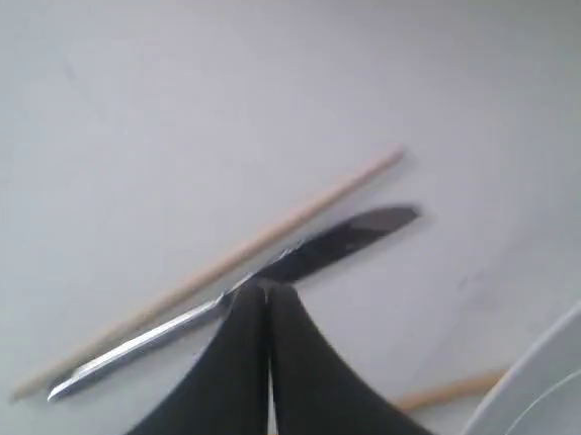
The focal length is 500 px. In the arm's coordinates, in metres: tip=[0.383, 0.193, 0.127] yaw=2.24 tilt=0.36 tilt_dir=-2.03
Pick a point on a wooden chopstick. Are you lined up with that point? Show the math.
Wooden chopstick: at (217, 267)
Spot straight below the gripper: (295, 278)
Gap right in the image ≈ -0.040 m
Gap up in the image ≈ 0.005 m
Image right, in the arm's axes = (cos(yaw), sin(yaw)) = (cos(2.24), sin(2.24)) = (-0.620, 0.784)
Image up, in the arm's axes = (-sin(yaw), cos(yaw)) = (-0.784, -0.620)
Move = gap right × image right + gap up × image up = -0.040 × (-0.620, 0.784) + 0.005 × (-0.784, -0.620) = (0.021, -0.034) m
New position = tip + move = (0.383, 0.193) + (0.021, -0.034) = (0.404, 0.159) m
Length of the move = √(0.021² + (-0.034)²) = 0.040 m
Lined up (within 0.02 m)? 0.040 ≥ 0.02, so no
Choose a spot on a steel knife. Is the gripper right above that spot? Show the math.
Steel knife: at (333, 248)
Spot straight below the gripper: (295, 278)
Gap right in the image ≈ 0.019 m
Gap up in the image ≈ 0.016 m
Image right, in the arm's axes = (cos(yaw), sin(yaw)) = (cos(2.24), sin(2.24)) = (-0.620, 0.784)
Image up, in the arm's axes = (-sin(yaw), cos(yaw)) = (-0.784, -0.620)
Move = gap right × image right + gap up × image up = 0.019 × (-0.620, 0.784) + 0.016 × (-0.784, -0.620) = (-0.024, 0.005) m
New position = tip + move = (0.383, 0.193) + (-0.024, 0.005) = (0.359, 0.198) m
Length of the move = √((-0.024)² + 0.005²) = 0.025 m
Lined up (within 0.02 m)? 0.025 ≥ 0.02, so no
